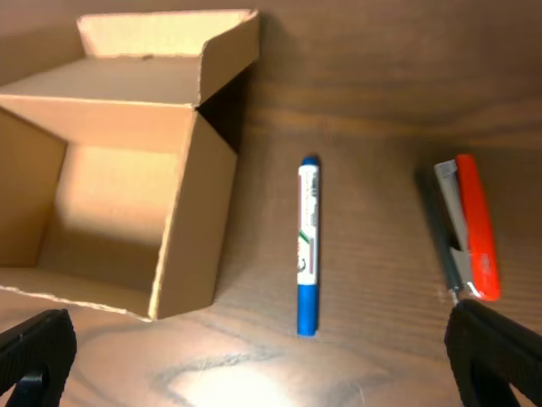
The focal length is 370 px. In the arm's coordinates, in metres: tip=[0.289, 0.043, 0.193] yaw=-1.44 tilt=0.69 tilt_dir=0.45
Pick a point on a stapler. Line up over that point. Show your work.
Stapler: at (463, 247)
Where the gripper would land: (312, 302)
Offset right in the picture ≈ 0.106 m
Offset up in the picture ≈ 0.040 m
Picture right, in the arm's axes = (cos(yaw), sin(yaw)) = (cos(-1.44), sin(-1.44)) = (0.130, -0.991)
Picture up, in the arm's axes = (-sin(yaw), cos(yaw)) = (0.991, 0.130)
Move = offset right · picture right + offset up · picture up = 0.106 · (0.130, -0.991) + 0.040 · (0.991, 0.130) = (0.053, -0.100) m
Target = tip + move = (0.289, 0.043) + (0.053, -0.100) = (0.342, -0.057) m
Distance to move = √(0.053² + (-0.100)²) = 0.113 m
Lined up before moving (within 0.02 m)? 0.113 ≥ 0.02, so no
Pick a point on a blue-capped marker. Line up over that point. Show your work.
Blue-capped marker: at (308, 235)
Where the gripper would land: (312, 302)
Offset right in the picture ≈ -0.001 m
Offset up in the picture ≈ 0.049 m
Picture right, in the arm's axes = (cos(yaw), sin(yaw)) = (cos(-1.44), sin(-1.44)) = (0.130, -0.991)
Picture up, in the arm's axes = (-sin(yaw), cos(yaw)) = (0.991, 0.130)
Move = offset right · picture right + offset up · picture up = -0.001 · (0.130, -0.991) + 0.049 · (0.991, 0.130) = (0.048, 0.007) m
Target = tip + move = (0.289, 0.043) + (0.048, 0.007) = (0.337, 0.050) m
Distance to move = √(0.048² + 0.007²) = 0.049 m
Lined up before moving (within 0.02 m)? 0.049 ≥ 0.02, so no
